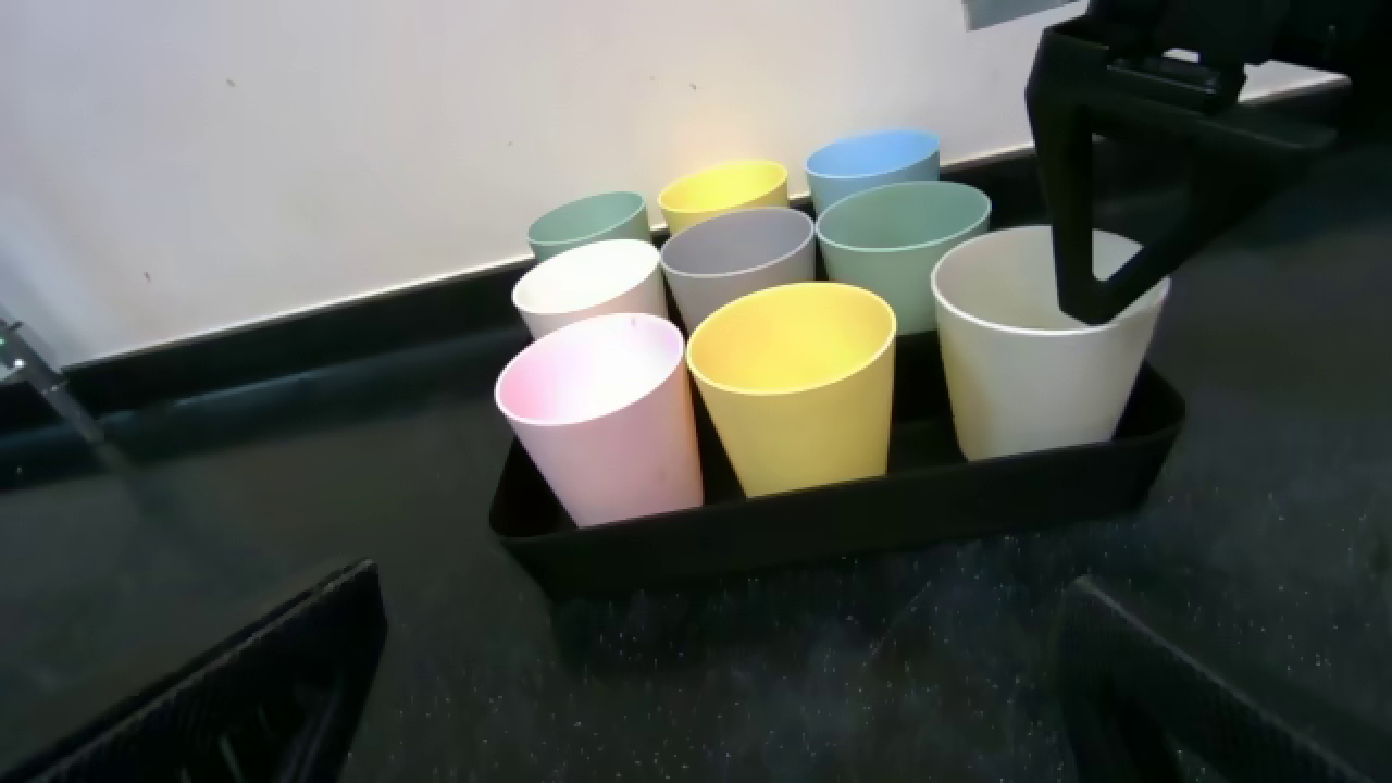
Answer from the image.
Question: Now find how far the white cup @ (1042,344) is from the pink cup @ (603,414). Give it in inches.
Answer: Roughly 5.9 inches.

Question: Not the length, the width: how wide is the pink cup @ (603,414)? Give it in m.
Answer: About 0.067 metres, judging by the image.

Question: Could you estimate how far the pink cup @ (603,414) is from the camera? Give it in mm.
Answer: 242 millimetres, roughly.

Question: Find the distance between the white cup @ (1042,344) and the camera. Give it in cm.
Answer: Roughly 23.4 centimetres.

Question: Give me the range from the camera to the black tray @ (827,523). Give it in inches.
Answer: Close to 10.2 inches.

